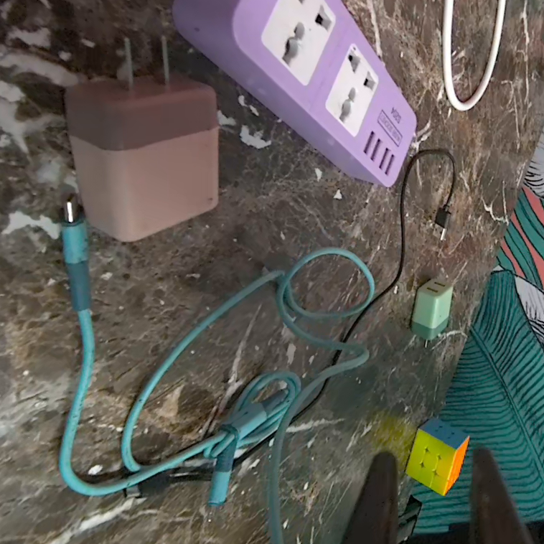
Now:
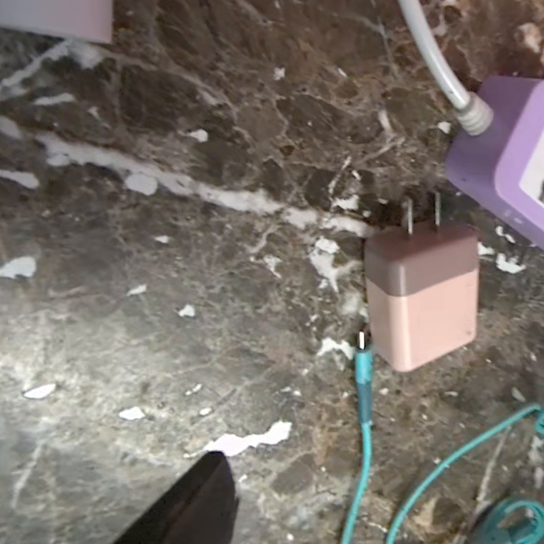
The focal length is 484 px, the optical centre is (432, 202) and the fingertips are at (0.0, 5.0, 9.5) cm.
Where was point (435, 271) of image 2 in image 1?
[162, 122]
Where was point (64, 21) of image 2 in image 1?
out of view
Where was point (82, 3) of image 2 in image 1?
out of view
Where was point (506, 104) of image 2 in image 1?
out of view
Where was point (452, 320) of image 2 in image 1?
[189, 186]
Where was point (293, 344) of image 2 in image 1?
out of view
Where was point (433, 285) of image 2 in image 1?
[161, 140]
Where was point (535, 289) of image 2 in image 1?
[283, 167]
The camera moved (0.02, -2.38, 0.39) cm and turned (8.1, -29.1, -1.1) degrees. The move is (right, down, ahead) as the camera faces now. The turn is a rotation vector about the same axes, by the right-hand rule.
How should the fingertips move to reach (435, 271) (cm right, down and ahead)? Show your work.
Match in image 1: (162, 122)
Lens distortion: small, but non-square pixels can throw off triangulation
Depth by eye ≈ 17.9 cm
Right of the camera ≈ 0.1 cm
Down from the camera ≈ 2.4 cm
Offset = (right, down, depth) - fingertips = (0.1, 2.4, 17.9) - (0.0, 5.0, 9.5) = (0.1, -2.6, 8.4) cm
Between the fingers? no
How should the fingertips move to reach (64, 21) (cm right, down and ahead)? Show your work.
Match in image 1: out of view, so can't triangulate
Depth by eye ≈ 10.8 cm
Right of the camera ≈ -8.2 cm
Down from the camera ≈ -3.8 cm
Offset = (right, down, depth) - fingertips = (-8.2, -3.8, 10.8) - (0.0, 5.0, 9.5) = (-8.2, -8.8, 1.3) cm
Between the fingers? no
